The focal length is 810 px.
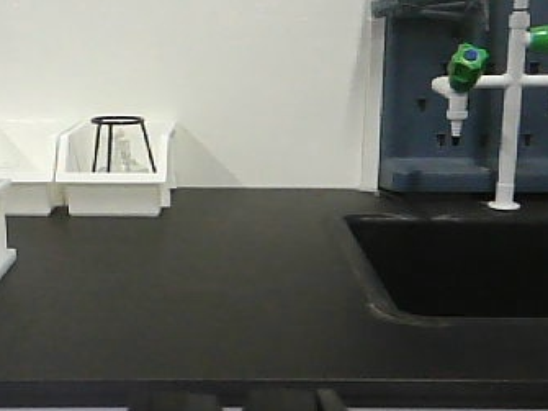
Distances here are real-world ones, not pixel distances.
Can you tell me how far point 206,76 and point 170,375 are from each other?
2.543ft

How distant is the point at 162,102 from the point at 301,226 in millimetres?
376

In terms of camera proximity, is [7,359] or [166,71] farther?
[166,71]

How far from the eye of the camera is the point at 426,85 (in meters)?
1.318

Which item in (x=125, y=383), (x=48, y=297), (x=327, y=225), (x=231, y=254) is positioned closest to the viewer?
(x=125, y=383)

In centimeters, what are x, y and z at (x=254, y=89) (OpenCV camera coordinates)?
(-3.2, -19.1, 133.7)

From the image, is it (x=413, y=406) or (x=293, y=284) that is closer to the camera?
(x=413, y=406)

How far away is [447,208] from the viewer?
1216 millimetres

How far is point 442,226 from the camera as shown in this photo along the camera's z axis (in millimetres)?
1163

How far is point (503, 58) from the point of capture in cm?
131.3

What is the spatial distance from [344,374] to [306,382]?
1.39 inches

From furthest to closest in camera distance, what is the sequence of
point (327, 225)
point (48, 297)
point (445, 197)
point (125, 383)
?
point (445, 197) → point (327, 225) → point (48, 297) → point (125, 383)

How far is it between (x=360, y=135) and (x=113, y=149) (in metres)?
0.419

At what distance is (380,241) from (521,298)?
0.223 meters

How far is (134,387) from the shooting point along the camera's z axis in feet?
2.053

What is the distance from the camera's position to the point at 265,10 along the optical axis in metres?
1.311

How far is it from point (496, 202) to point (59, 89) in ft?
2.341

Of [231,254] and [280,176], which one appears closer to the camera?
[231,254]

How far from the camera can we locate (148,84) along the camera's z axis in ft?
4.348

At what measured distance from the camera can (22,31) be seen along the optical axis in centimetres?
129.4

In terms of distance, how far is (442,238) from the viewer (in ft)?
3.824

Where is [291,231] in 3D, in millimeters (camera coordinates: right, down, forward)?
(24, 35, 1074)

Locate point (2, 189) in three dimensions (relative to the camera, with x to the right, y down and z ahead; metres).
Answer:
(-0.299, -0.018, 0.879)
